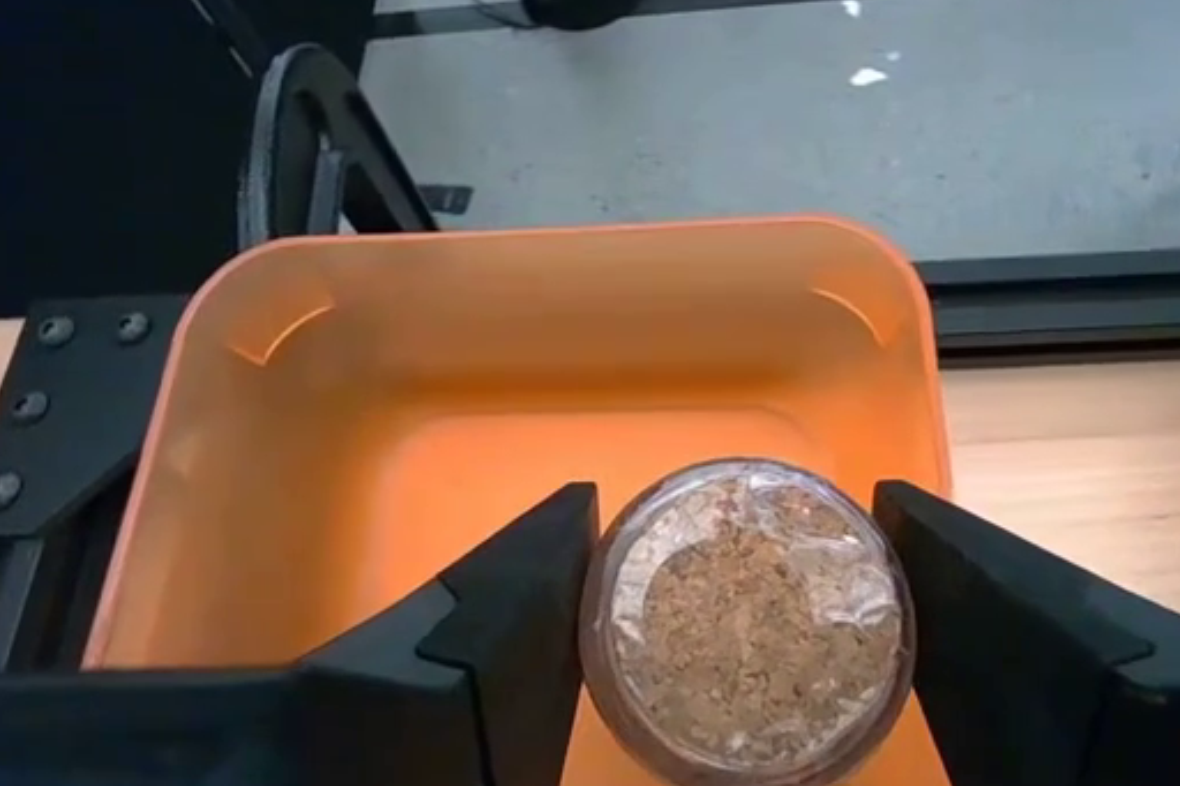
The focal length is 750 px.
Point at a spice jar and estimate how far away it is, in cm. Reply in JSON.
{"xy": [747, 623], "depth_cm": 8.1}
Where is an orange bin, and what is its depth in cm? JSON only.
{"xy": [519, 376], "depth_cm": 18.3}
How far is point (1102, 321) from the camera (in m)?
0.169
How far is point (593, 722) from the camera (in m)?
0.160
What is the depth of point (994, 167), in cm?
118.9
